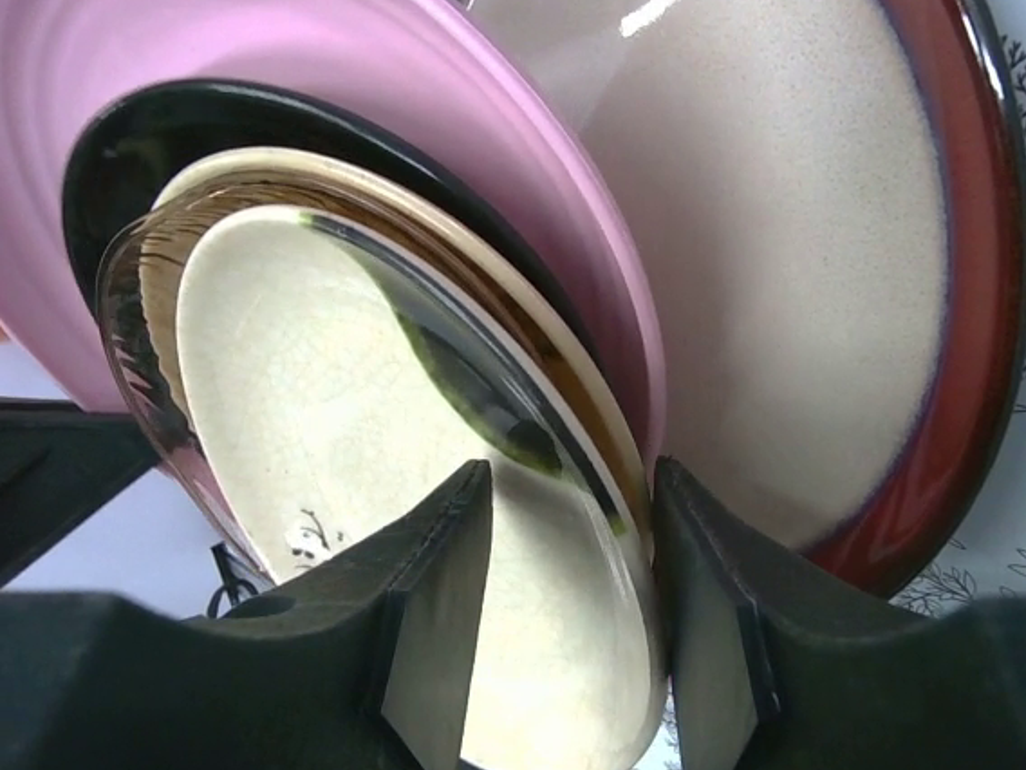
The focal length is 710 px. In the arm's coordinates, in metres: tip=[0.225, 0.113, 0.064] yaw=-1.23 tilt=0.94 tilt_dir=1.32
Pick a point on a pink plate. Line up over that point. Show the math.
Pink plate: at (331, 20)
Spot straight below the gripper: (572, 473)
Offset right in the picture: about -0.041 m
Offset up in the picture: about 0.087 m
Picture right, in the arm's axes = (cos(yaw), sin(yaw)) = (cos(-1.23), sin(-1.23)) = (0.334, -0.942)
Picture up, in the arm's axes = (-sin(yaw), cos(yaw)) = (0.942, 0.334)
Move = offset right * picture right + offset up * picture up = -0.041 * (0.334, -0.942) + 0.087 * (0.942, 0.334) = (0.068, 0.068) m
New position = tip + move = (0.225, 0.113) + (0.068, 0.068) = (0.293, 0.181) m
Distance to move = sqrt(0.068^2 + 0.068^2) = 0.096 m
Lined up before the move (within 0.02 m)? 0.096 >= 0.02, so no
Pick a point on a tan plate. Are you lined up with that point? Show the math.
Tan plate: at (331, 409)
Spot straight below the gripper: (572, 473)
Offset right in the picture: about -0.062 m
Offset up in the picture: about 0.001 m
Picture right, in the arm's axes = (cos(yaw), sin(yaw)) = (cos(-1.23), sin(-1.23)) = (0.334, -0.942)
Picture up, in the arm's axes = (-sin(yaw), cos(yaw)) = (0.942, 0.334)
Move = offset right * picture right + offset up * picture up = -0.062 * (0.334, -0.942) + 0.001 * (0.942, 0.334) = (-0.020, 0.059) m
New position = tip + move = (0.225, 0.113) + (-0.020, 0.059) = (0.205, 0.172) m
Distance to move = sqrt((-0.020)^2 + 0.059^2) = 0.062 m
Lined up (within 0.02 m)? 0.062 >= 0.02, so no
